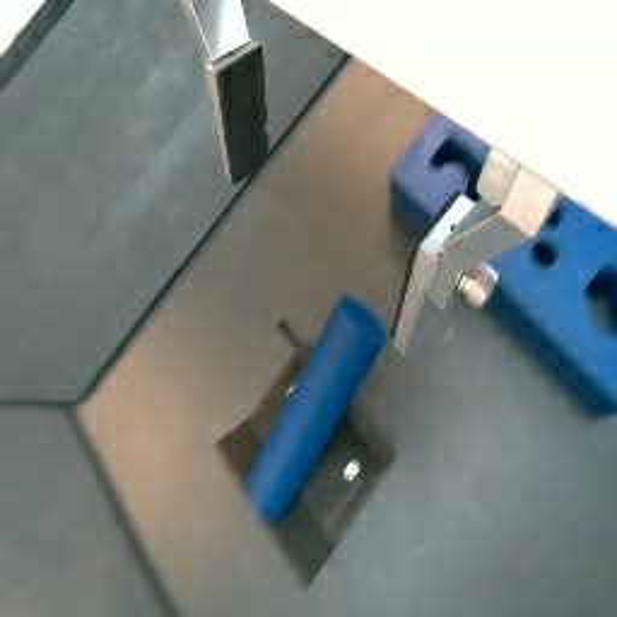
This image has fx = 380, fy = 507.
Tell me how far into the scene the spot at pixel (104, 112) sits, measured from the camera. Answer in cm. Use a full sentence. In this image, the depth of the spot at pixel (104, 112) is roughly 37.4 centimeters.
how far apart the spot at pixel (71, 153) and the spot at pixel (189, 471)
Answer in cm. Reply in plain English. Straight-line distance, the spot at pixel (71, 153) to the spot at pixel (189, 471): 26.7 centimeters.
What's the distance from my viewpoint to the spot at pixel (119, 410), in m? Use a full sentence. In this image, the depth of the spot at pixel (119, 410) is roughly 0.411 meters.
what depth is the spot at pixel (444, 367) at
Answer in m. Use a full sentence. In camera coordinates, the spot at pixel (444, 367) has a depth of 0.344 meters.
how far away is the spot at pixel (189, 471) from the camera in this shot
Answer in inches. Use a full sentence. From the viewpoint of this photo, the spot at pixel (189, 471) is 14.9 inches away.
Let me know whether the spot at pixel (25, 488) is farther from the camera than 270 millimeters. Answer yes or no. yes
